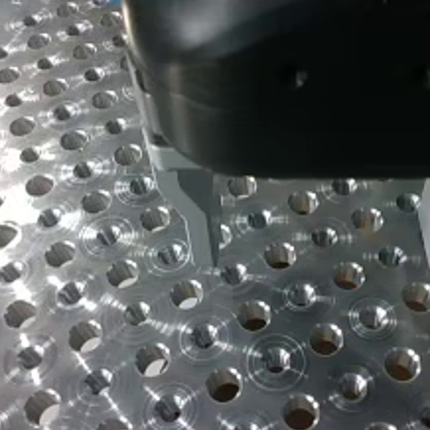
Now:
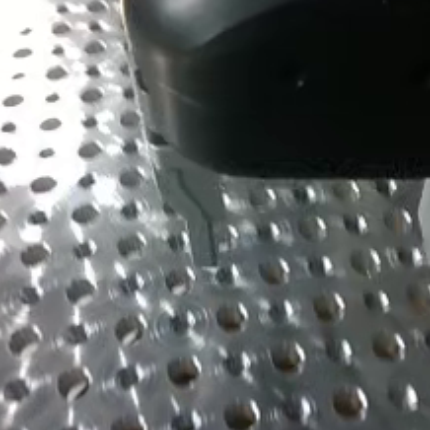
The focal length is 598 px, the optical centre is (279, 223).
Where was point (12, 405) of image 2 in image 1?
out of view
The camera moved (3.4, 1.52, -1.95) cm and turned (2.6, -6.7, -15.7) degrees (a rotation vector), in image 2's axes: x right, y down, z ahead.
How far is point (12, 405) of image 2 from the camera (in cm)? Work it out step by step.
Match in image 1: out of view, so can't triangulate
Estimated depth ≈ 15.5 cm
